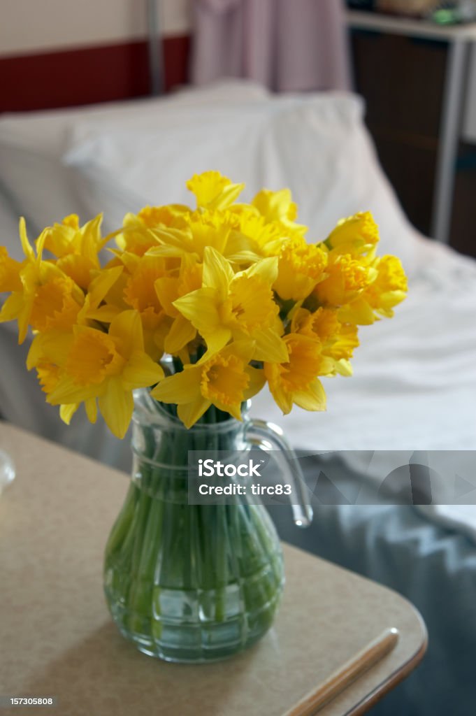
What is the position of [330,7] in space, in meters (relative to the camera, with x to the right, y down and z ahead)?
(0.25, -0.94, 2.46)

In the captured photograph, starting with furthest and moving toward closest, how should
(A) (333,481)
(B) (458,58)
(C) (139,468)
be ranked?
(B) (458,58), (A) (333,481), (C) (139,468)

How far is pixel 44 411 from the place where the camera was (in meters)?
1.67

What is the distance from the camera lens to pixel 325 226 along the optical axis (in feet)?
6.08

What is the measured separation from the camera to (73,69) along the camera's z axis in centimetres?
202

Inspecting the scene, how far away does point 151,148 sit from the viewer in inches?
66.2

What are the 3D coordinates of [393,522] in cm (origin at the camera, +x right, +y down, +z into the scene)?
(21, 22, 124)

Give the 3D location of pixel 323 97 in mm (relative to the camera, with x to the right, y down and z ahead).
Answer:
(185, -565, 1997)

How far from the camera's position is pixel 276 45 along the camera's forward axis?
250cm

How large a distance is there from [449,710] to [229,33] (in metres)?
1.77

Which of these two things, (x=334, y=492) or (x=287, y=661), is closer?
(x=287, y=661)

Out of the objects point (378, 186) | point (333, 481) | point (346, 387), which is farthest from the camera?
point (378, 186)

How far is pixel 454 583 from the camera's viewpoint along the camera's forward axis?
1.15m

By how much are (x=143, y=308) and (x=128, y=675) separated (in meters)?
0.32

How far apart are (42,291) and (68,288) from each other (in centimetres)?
2

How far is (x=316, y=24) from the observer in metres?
2.50

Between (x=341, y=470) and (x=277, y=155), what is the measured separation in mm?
783

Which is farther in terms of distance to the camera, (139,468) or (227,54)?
(227,54)

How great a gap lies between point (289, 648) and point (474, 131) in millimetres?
2097

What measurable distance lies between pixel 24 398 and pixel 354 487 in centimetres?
66

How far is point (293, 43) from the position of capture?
8.05ft

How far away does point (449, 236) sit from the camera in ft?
9.22
